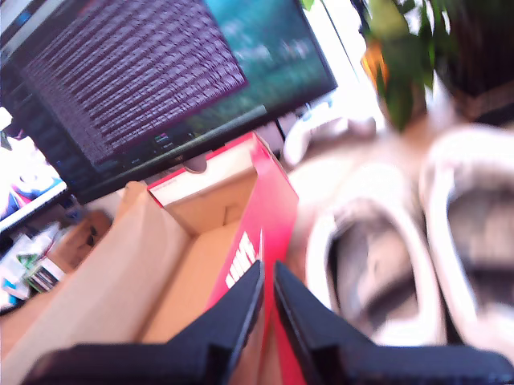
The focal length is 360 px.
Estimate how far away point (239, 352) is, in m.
0.081
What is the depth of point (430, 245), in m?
0.226
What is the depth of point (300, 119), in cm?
62.5
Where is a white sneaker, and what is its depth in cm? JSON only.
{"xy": [370, 270], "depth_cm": 27.8}
